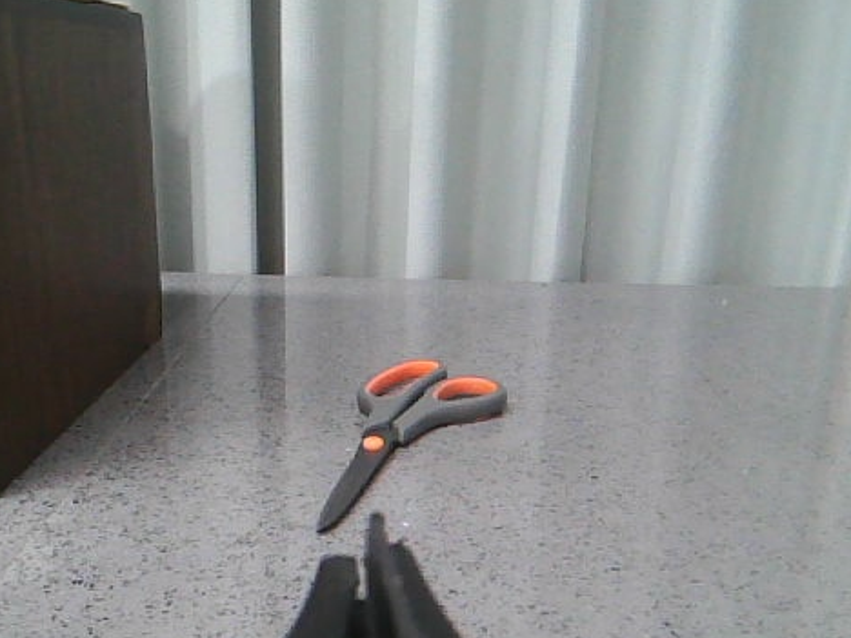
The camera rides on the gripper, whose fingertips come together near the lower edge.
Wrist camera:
What's the approach-axis offset to the scissors from the fingertips? Report lengths in meters.
Approx. 0.350 meters.

side-to-side offset of the handle seen at (459, 400) from fingertips
Report lengths in meters.
0.051 meters to the right, roughly.

Tell me how much farther the gripper must advance to line up with the handle seen at (459, 400). Report lengths in meters.
Around 0.347 meters forward.

The scissors sideways from the fingers: how far? Report lengths in meters.
Something like 0.022 meters to the right.

